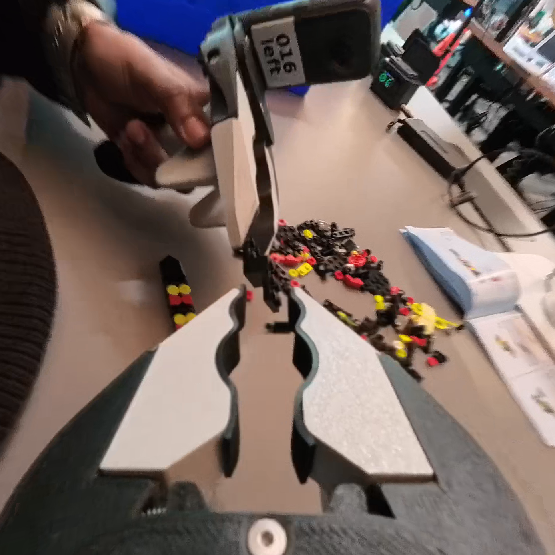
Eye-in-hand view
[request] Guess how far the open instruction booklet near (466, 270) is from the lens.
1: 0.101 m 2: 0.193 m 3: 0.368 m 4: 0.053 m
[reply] 3
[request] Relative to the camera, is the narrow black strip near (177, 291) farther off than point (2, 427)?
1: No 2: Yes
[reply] 2
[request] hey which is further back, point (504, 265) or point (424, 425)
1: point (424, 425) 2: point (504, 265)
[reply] 2
